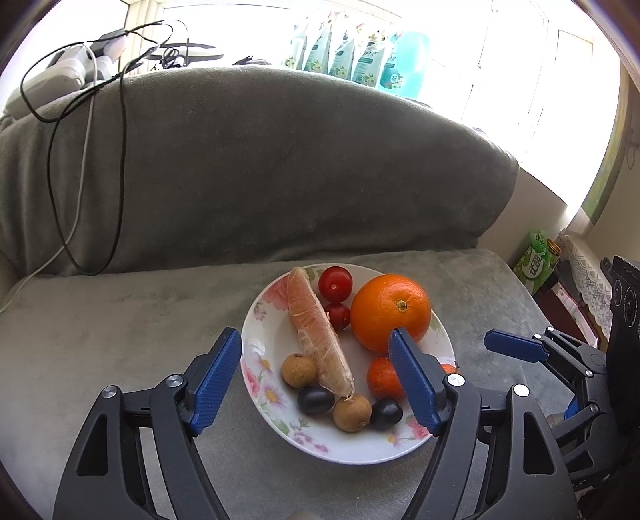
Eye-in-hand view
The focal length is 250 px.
How far does the camera sit from the peeled pomelo segment near column 315, row 332 (centimeters)?
18.1
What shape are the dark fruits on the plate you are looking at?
The dark fruits are oval.
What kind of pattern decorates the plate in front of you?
Pink flowers with green leaves
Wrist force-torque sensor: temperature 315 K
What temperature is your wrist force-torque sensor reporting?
My wrist force-torque sensor is reporting 315 K.
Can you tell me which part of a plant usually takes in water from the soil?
The roots usually take in water from the soil.
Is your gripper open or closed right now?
My gripper is open.
More than 20 centimetres between the camera and pixel column 405, row 189? Return a boolean.
true
If I drew a straight line from the grey sofa backrest near column 260, row 159 to the floral white plate near column 260, row 320, how long would it be (centimeters)?
14.0
